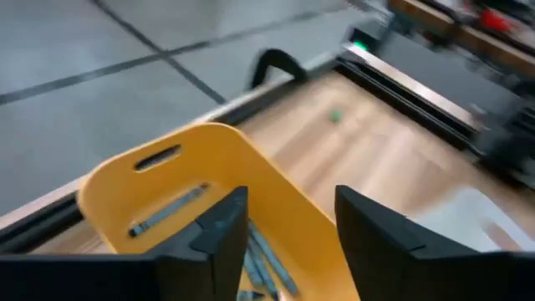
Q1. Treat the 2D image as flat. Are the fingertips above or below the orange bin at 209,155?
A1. below

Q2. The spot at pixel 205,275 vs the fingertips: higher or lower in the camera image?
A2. lower

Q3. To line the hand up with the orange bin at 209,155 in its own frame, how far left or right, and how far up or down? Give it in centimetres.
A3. left 7.3 cm / down 4.3 cm

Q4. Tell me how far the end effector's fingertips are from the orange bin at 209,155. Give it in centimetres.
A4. 18.7 cm

